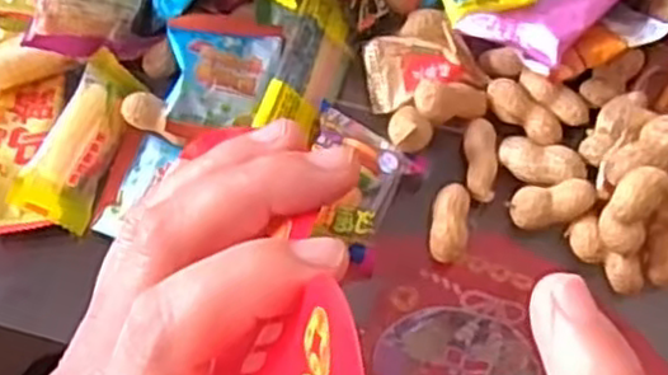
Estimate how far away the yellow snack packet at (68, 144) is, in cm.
36.2
